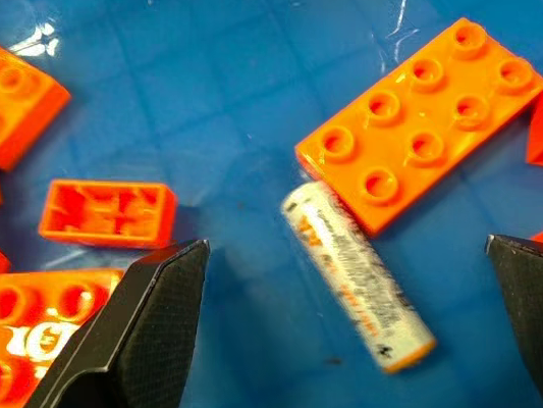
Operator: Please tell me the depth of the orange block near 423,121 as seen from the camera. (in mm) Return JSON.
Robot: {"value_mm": 108}
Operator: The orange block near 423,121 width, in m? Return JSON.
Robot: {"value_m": 0.032}
